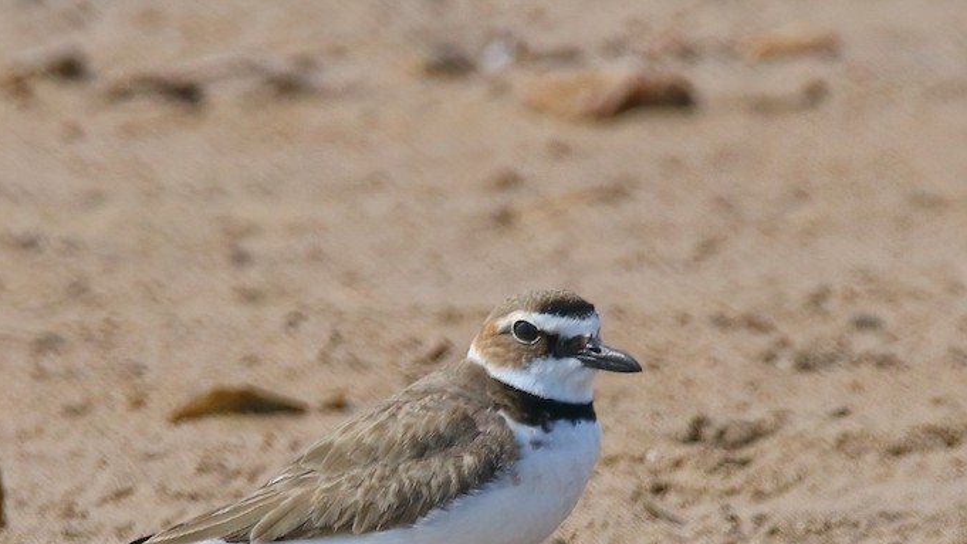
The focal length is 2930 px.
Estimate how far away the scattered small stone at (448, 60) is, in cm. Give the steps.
Opposite edges: (420, 63), (477, 63)
True size ≈ 27.6 cm
Size in the image = 477 - 420 = 57 px
Distance = focal length · true size / size in the image = 2930 · 27.6 / 57 = 1418.7 cm
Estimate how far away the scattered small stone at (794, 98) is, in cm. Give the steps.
Opposite edges: (748, 111), (829, 88)
True size ≈ 39.6 cm
Size in the image = √((829 - 748)² + (111 - 88)²) = 84 px
Distance = focal length · true size / size in the image = 2930 · 39.6 / 84 = 1381.3 cm
